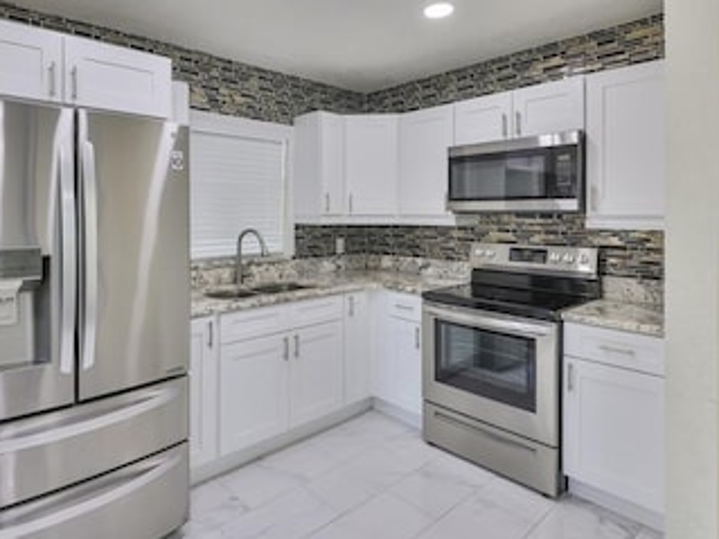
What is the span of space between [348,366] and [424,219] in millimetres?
1140

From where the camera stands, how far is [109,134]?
1.82m

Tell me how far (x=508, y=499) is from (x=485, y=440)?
0.31m

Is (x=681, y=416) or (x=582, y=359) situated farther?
(x=582, y=359)

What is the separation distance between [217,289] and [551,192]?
2106 millimetres

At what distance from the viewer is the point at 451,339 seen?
122 inches

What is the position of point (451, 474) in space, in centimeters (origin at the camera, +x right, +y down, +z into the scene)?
(46, 106, 290)

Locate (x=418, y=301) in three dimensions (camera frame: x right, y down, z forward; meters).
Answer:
(0.34, 0.17, 3.30)

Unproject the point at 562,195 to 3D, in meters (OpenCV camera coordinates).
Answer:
(1.08, -0.43, 2.83)

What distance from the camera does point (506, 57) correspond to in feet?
11.0

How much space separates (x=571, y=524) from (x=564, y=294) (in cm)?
121

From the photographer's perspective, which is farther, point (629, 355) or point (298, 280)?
point (298, 280)

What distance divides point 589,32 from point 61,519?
3.51 metres

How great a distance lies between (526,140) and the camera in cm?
294

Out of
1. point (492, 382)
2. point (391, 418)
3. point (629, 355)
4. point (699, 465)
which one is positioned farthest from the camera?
point (391, 418)

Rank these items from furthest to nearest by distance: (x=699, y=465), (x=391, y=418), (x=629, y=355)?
(x=391, y=418) → (x=629, y=355) → (x=699, y=465)

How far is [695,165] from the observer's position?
1.55 meters

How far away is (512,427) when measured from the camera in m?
2.82

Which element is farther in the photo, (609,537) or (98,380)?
(609,537)

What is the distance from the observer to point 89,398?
74.5 inches

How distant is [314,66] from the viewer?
3.42 metres

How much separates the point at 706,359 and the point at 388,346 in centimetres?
208

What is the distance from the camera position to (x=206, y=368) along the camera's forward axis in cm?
261
